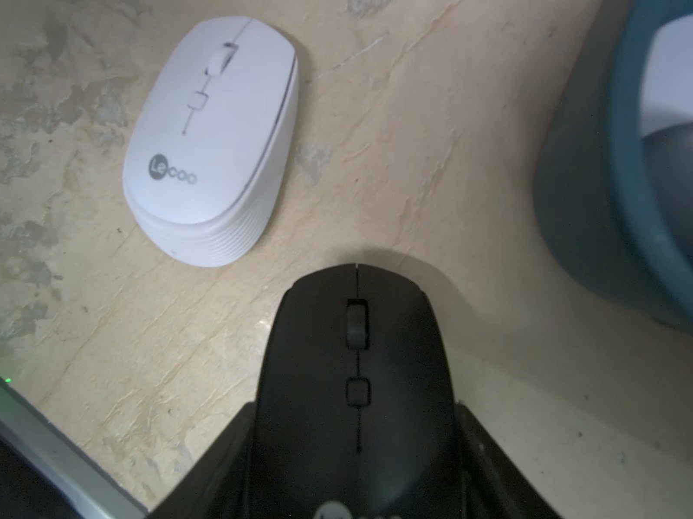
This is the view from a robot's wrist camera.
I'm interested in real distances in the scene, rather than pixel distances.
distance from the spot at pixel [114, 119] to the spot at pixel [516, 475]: 21.1 cm.
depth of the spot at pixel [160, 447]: 14.6 cm.
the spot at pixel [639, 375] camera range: 10.9 cm.
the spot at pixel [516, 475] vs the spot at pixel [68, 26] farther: The spot at pixel [68, 26].
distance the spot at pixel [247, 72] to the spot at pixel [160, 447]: 16.4 cm.
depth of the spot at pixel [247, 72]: 11.2 cm.
